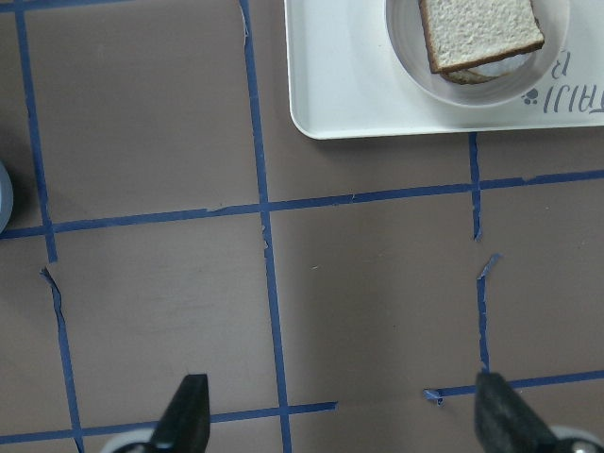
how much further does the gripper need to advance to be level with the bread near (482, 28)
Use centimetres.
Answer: 30.8 centimetres
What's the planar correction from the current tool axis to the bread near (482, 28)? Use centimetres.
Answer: 16.4 centimetres right; 22.5 centimetres up
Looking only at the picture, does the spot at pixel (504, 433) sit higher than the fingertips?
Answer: no
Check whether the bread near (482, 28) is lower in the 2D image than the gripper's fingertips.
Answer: no
